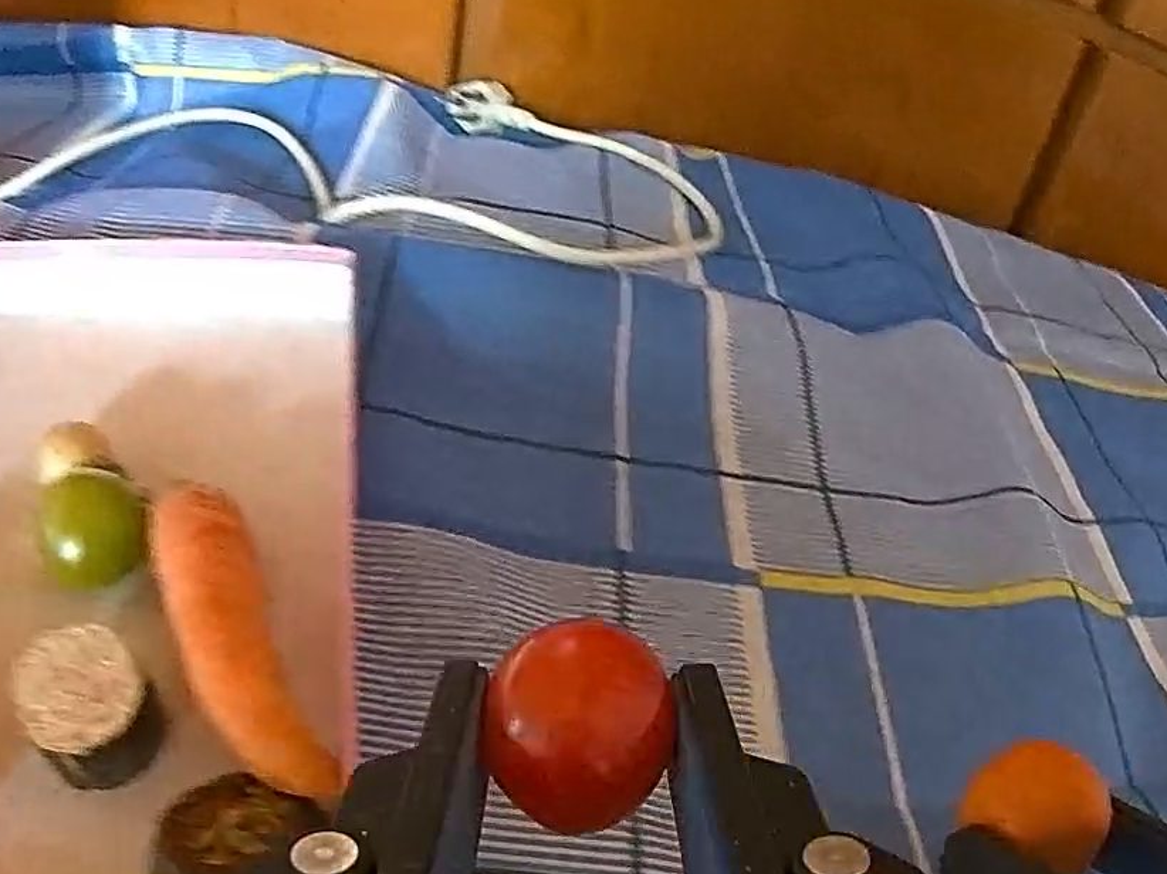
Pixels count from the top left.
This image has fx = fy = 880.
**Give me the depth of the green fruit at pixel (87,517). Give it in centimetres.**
20.4 cm.

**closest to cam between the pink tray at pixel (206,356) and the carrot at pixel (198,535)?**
The carrot.

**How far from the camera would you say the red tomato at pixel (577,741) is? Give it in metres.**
0.105 m.

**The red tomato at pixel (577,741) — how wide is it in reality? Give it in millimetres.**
27 mm.

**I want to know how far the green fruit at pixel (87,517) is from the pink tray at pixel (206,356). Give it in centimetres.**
10.4 cm.

